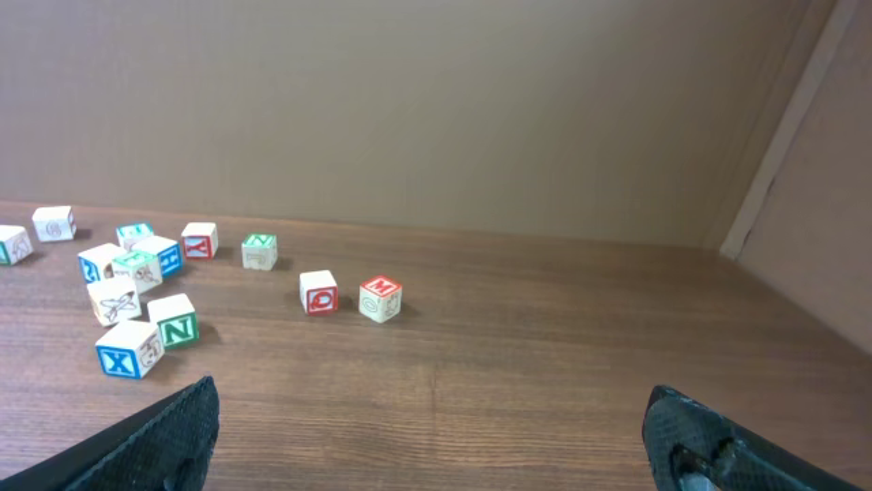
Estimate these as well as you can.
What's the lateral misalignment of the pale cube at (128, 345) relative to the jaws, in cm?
Close to 22.2 cm left.
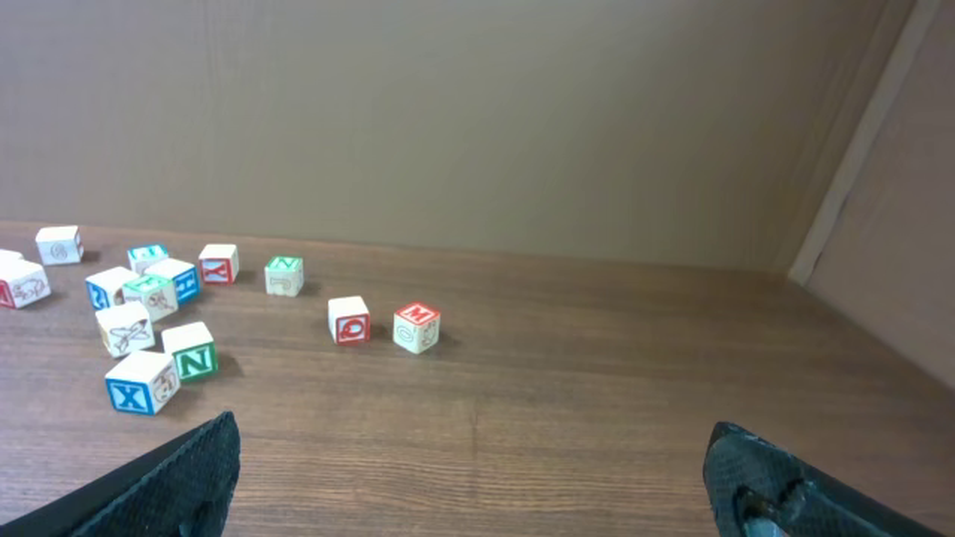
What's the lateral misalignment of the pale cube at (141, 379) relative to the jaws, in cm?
Close to 22.1 cm left.
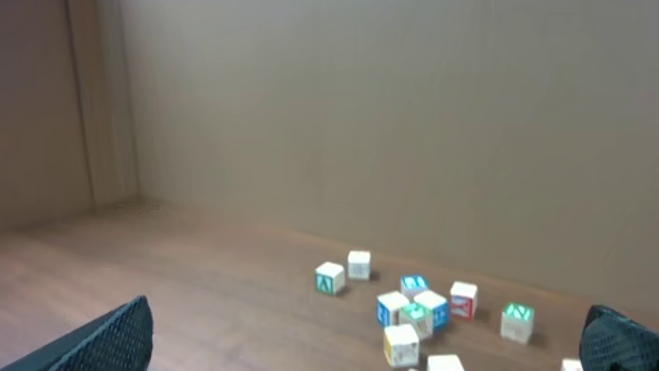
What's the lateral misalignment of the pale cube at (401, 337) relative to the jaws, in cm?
Close to 3.3 cm right.
